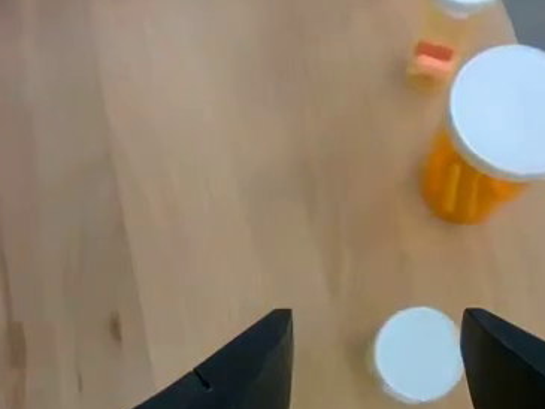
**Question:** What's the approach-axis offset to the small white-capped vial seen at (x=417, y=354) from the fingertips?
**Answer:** It's 56 mm.

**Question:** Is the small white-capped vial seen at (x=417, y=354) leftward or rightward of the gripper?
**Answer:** right

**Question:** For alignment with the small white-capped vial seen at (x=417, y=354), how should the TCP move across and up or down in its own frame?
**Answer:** You'd move 16 mm to the right and 42 mm down.

